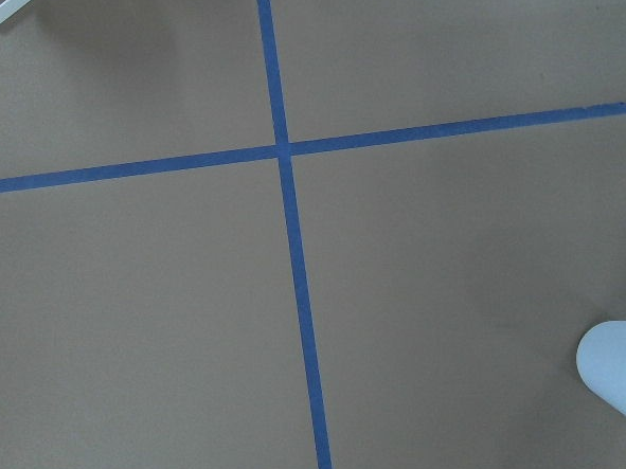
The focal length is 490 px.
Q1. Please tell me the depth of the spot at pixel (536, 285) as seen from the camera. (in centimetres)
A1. It's about 37.6 centimetres away.

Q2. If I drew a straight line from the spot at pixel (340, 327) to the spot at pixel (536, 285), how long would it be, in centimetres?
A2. roughly 15.2 centimetres

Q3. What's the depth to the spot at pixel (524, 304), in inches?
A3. Estimated at 14.8 inches.

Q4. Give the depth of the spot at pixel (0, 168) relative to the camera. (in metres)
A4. I'd estimate 0.361 metres.

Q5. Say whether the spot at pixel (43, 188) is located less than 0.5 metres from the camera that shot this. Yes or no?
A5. Yes

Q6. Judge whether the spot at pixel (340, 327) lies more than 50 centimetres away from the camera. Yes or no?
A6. No

